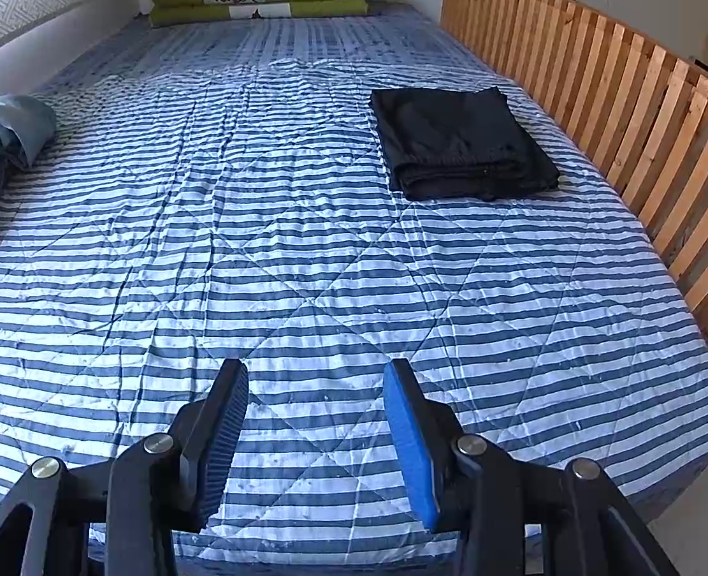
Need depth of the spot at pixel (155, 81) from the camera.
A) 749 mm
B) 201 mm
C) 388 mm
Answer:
A) 749 mm
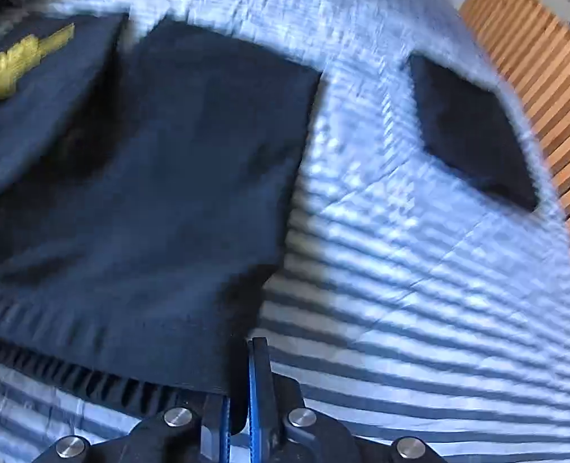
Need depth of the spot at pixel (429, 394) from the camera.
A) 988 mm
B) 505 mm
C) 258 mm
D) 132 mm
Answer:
C) 258 mm
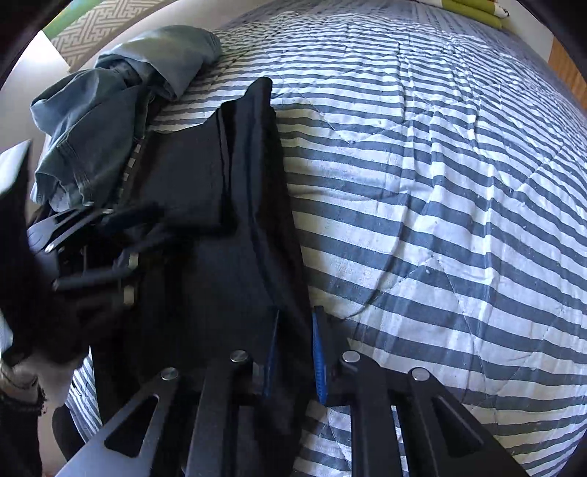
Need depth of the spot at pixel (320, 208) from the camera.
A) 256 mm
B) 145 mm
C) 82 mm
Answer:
B) 145 mm
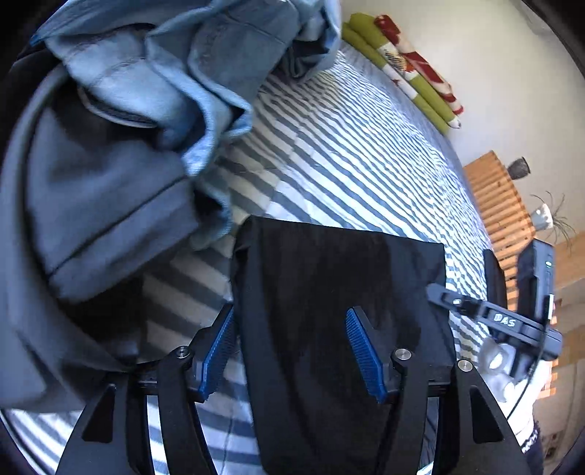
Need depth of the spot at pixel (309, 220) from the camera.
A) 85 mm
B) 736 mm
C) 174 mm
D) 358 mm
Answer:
C) 174 mm
